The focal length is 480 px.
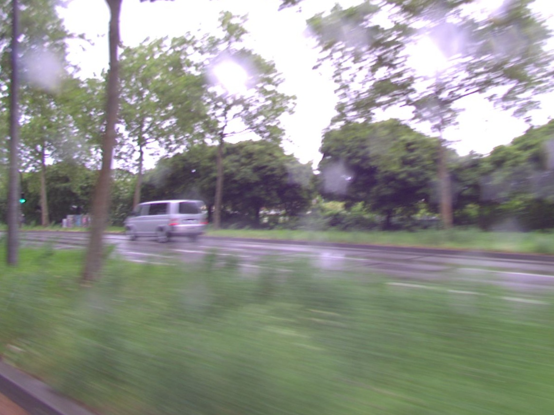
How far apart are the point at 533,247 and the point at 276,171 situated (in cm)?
2162

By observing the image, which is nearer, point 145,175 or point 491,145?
point 491,145

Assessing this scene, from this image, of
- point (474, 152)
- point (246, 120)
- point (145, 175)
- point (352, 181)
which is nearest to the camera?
point (246, 120)

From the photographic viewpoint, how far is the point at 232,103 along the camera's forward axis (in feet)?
78.7

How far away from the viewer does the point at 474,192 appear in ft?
82.3

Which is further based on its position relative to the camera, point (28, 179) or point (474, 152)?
point (28, 179)

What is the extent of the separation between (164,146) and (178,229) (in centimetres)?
1786

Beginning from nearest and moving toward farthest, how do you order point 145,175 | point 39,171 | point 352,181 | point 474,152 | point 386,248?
point 386,248 < point 474,152 < point 352,181 < point 145,175 < point 39,171

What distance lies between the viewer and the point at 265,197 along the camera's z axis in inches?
1327

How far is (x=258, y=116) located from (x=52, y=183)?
30144 millimetres

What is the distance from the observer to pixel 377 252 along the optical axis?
58.1ft

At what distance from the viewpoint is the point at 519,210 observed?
2636 centimetres

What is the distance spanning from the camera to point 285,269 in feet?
37.5

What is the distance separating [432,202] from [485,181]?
6.76 m

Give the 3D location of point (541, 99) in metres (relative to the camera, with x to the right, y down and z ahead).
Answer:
(9.62, -3.82, 16.49)

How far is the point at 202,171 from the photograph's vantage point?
35443 millimetres

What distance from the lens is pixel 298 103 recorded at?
2934 centimetres

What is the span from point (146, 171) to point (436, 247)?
28.5 metres

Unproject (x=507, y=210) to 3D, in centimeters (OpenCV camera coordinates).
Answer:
(1416, 21, 2805)

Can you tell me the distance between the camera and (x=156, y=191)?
4171cm

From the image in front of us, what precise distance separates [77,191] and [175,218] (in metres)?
24.9

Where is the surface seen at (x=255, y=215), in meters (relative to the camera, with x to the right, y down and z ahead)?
(-1.83, 0.70, 42.58)

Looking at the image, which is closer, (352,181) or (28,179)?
(352,181)
